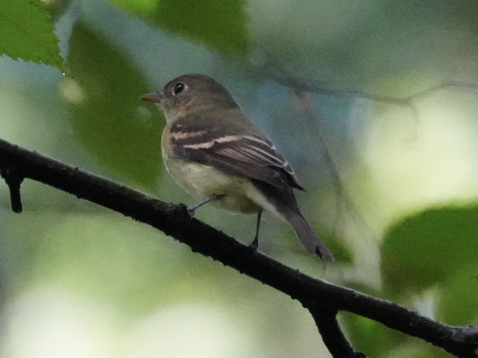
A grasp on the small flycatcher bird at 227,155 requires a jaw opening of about 1.9 in.
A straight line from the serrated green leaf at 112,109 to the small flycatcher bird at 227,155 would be 2.5 in long.
